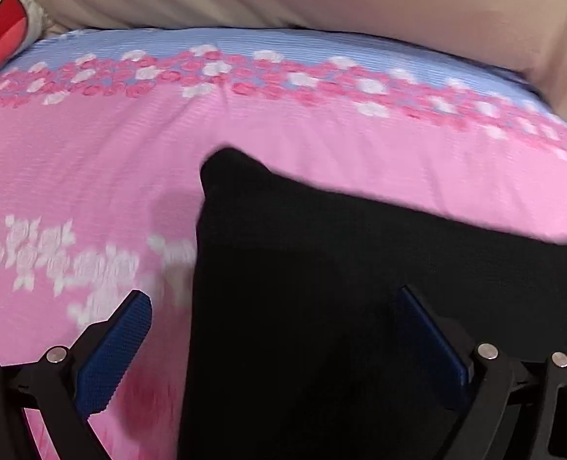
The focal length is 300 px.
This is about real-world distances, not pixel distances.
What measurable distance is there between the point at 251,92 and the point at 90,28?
1.302 feet

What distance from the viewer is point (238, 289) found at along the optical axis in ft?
0.548

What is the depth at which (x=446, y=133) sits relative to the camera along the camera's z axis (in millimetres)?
304

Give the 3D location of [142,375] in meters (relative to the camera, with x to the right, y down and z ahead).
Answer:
(-0.079, 0.085, 0.144)

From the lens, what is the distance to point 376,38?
0.400 meters

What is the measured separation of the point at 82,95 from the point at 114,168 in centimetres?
16.0

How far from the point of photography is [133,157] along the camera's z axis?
0.757 feet

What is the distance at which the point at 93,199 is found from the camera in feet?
0.664

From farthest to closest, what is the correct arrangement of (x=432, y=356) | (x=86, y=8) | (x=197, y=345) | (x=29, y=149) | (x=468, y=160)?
(x=86, y=8), (x=468, y=160), (x=29, y=149), (x=197, y=345), (x=432, y=356)

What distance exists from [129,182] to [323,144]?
0.565 feet

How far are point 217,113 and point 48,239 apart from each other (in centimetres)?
19.4

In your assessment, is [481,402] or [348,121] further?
[348,121]

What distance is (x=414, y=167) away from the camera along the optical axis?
0.863 ft

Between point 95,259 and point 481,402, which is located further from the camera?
point 95,259

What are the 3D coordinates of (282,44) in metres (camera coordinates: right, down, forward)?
(0.001, -0.270, 0.378)

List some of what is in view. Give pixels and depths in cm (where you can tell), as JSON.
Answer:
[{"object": "black pants", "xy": [345, 252]}, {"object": "pink floral bedsheet", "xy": [77, 179], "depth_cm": 21.1}]

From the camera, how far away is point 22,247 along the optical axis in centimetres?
16.9

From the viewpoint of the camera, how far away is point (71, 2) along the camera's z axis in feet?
0.997
